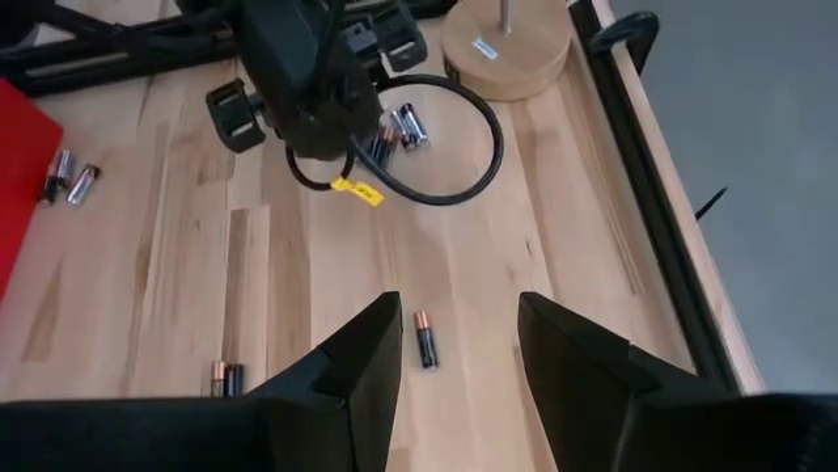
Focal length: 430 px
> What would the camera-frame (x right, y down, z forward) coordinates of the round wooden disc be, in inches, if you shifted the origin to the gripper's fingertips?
(2.8, -7.7, 13.0)
